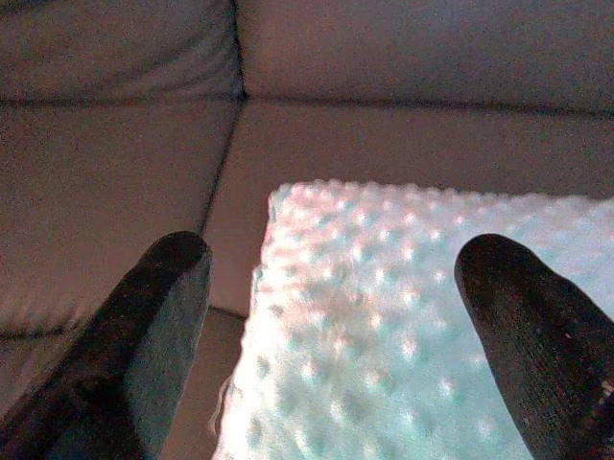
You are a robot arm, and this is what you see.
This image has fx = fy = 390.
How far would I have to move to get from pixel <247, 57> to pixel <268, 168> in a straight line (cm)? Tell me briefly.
Close to 16.2cm.
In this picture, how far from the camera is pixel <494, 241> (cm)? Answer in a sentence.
That's 9.5cm.
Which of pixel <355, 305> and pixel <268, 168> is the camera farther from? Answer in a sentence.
Pixel <268, 168> is farther.
